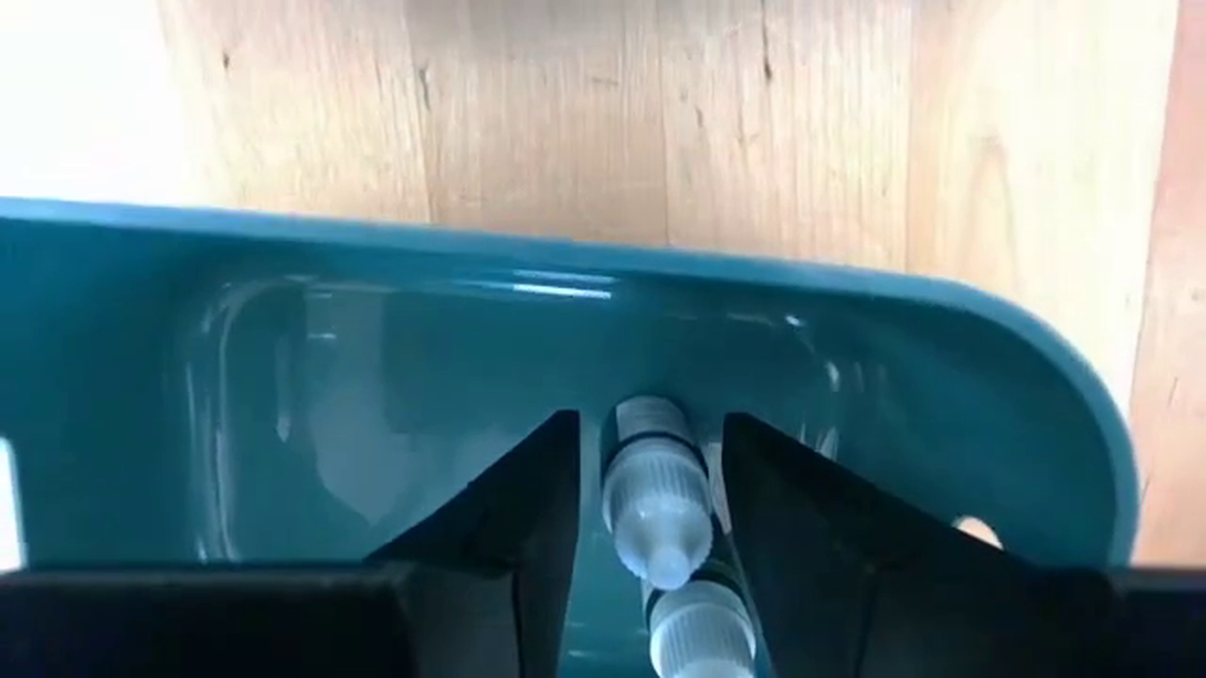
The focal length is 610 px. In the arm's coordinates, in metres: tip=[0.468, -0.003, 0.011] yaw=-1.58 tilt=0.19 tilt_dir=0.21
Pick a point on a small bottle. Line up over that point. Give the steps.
Small bottle: at (654, 477)
Spot straight below the gripper: (659, 439)
Error right in the image ≈ -0.001 m
Error up in the image ≈ -0.001 m
Image right, in the arm's axes = (cos(yaw), sin(yaw)) = (cos(-1.58), sin(-1.58)) = (-0.009, -1.000)
Image up, in the arm's axes = (-sin(yaw), cos(yaw)) = (1.000, -0.009)
Move = error right · image right + error up · image up = -0.001 · (-0.009, -1.000) + (-0.001) · (1.000, -0.009) = (-0.001, 0.001) m
New position = tip + move = (0.468, -0.003) + (-0.001, 0.001) = (0.467, -0.002) m
Length of the move = √((-0.001)² + 0.001²) = 0.001 m
Lined up already (within 0.02 m)? 0.001 < 0.02, so yes
